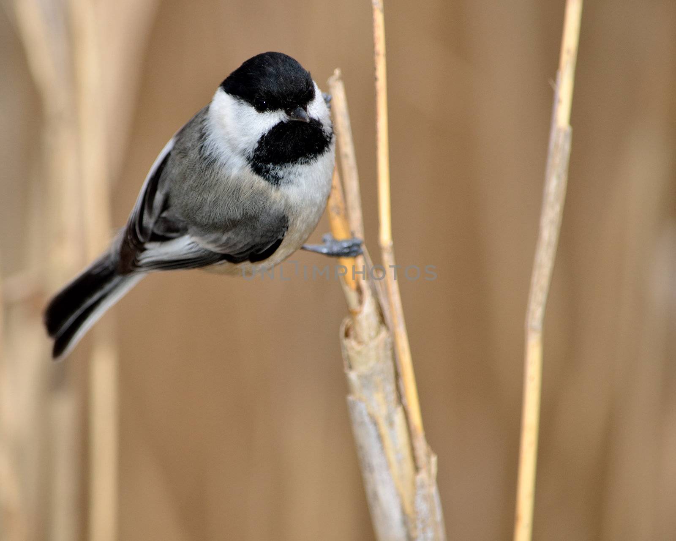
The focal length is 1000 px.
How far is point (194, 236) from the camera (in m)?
0.30
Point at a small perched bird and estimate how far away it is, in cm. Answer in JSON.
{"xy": [220, 193], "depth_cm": 29.6}
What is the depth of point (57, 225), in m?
0.29
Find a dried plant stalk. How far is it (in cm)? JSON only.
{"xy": [378, 385], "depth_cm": 25.2}
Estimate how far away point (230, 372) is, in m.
0.38
